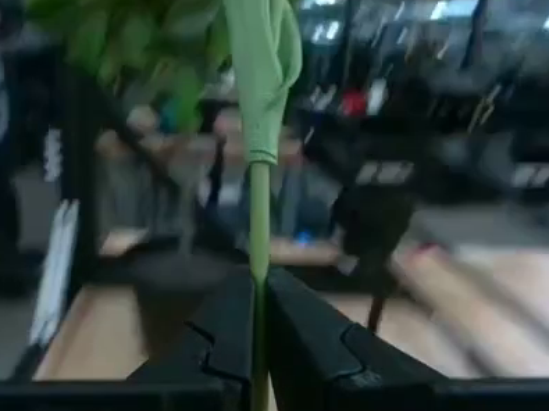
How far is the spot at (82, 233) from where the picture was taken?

49.9 cm

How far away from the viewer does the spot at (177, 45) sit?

28.6 cm

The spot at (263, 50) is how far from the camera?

11.2 cm

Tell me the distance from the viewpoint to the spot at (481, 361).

48.8 cm

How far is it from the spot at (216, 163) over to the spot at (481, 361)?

113.3 cm

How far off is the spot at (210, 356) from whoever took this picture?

6.4 cm

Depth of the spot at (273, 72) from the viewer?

11.3 cm

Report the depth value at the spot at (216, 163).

150.1 cm

